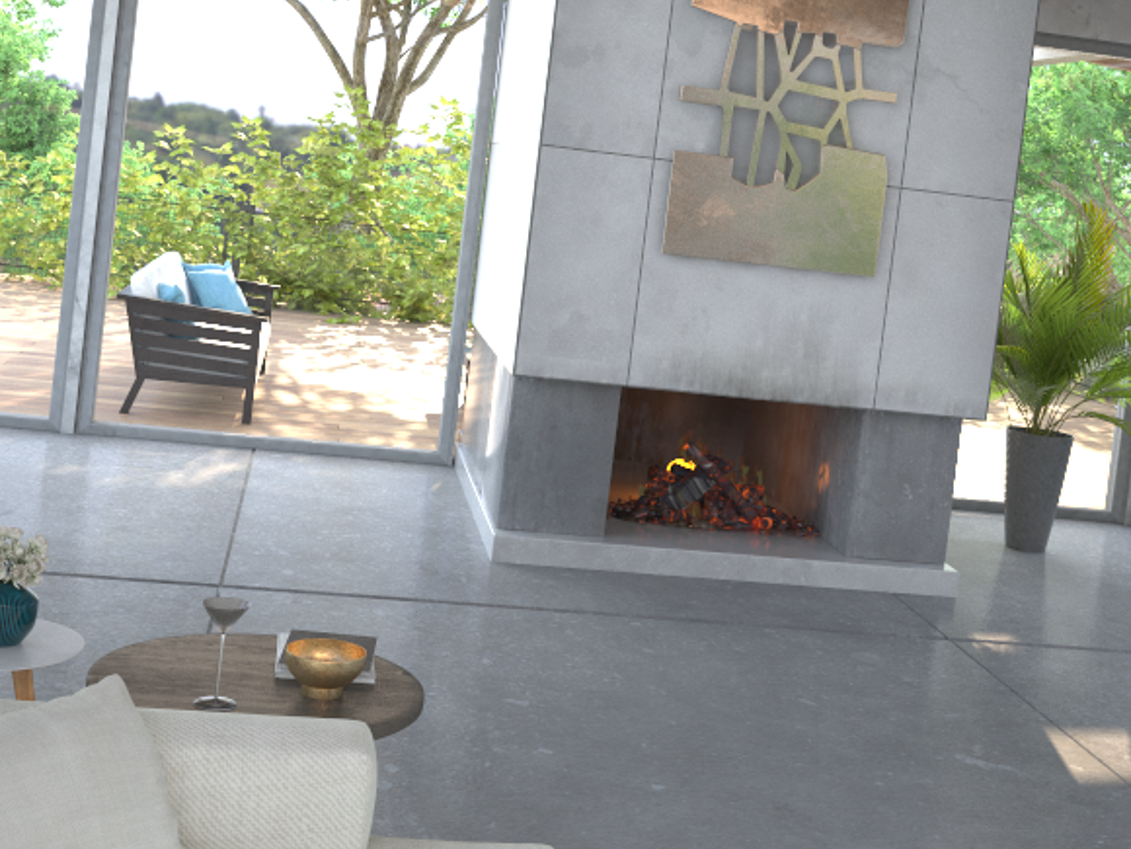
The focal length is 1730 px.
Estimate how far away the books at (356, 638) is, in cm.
398.2
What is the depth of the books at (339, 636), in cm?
398.0
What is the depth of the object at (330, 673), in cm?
374.2
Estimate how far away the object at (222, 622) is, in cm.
359.2
